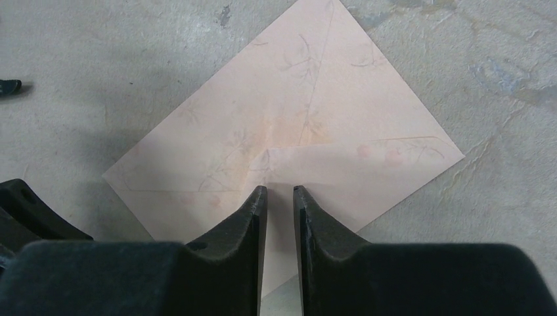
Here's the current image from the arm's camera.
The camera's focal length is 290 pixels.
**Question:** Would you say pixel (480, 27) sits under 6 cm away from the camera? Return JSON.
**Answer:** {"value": false}

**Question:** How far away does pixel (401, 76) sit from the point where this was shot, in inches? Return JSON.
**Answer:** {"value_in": 5.6}

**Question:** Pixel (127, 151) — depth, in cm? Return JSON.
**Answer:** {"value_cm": 16.3}

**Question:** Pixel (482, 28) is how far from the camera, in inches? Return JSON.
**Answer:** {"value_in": 5.3}

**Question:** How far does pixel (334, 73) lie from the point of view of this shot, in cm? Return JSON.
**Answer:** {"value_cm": 14.5}

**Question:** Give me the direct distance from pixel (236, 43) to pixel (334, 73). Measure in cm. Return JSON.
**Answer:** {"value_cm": 5.4}

